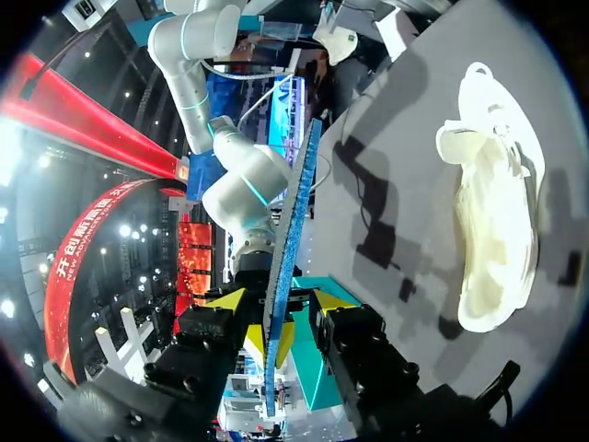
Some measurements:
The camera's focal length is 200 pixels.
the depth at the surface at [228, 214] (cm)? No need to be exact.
34 centimetres
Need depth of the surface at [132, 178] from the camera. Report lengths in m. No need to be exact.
4.10 metres
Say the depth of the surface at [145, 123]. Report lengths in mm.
4004 millimetres
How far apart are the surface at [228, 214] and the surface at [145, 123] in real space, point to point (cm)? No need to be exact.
612 centimetres
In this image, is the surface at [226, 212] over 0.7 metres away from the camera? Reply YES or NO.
NO
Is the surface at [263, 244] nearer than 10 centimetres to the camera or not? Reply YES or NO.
NO
